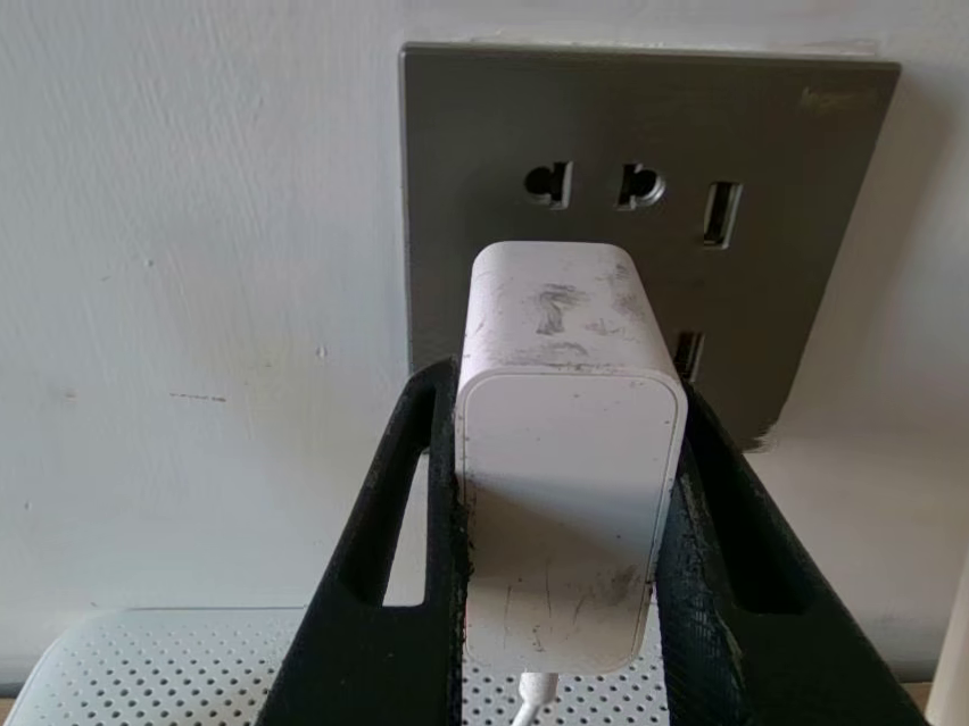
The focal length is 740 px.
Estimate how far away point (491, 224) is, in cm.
14.6
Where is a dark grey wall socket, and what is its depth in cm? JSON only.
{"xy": [685, 157], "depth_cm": 14.0}
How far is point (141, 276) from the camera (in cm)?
15.9
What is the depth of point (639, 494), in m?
0.104
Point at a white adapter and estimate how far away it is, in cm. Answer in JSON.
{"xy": [569, 399], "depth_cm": 9.6}
